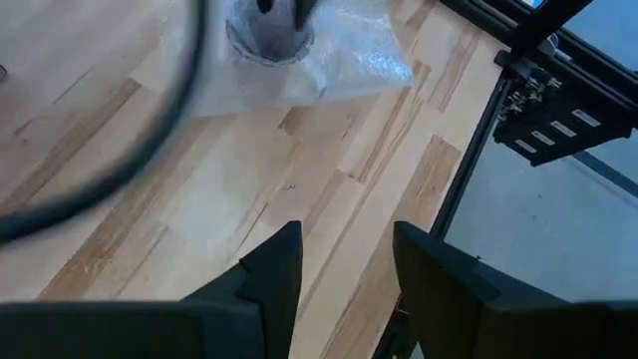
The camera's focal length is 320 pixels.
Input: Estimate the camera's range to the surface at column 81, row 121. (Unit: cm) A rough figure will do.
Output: 35 centimeters.
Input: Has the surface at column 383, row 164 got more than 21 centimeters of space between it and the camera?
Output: Yes.
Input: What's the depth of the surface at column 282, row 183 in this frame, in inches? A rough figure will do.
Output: 15 inches.
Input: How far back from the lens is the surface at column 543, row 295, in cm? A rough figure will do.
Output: 6 centimeters.
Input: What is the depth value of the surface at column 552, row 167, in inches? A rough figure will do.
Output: 56 inches.
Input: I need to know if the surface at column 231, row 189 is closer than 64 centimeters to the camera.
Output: Yes.
